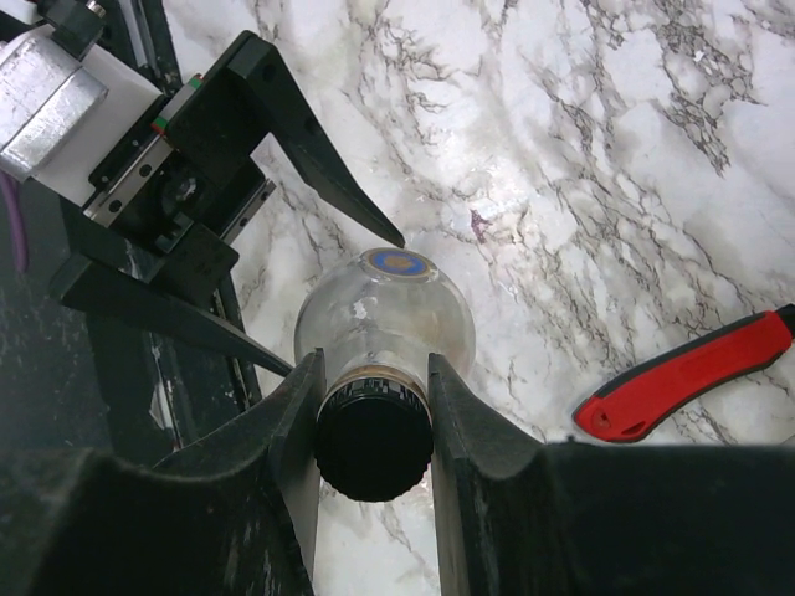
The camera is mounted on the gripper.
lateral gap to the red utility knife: 150 millimetres to the right
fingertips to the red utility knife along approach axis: 65 millimetres
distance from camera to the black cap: 114 millimetres
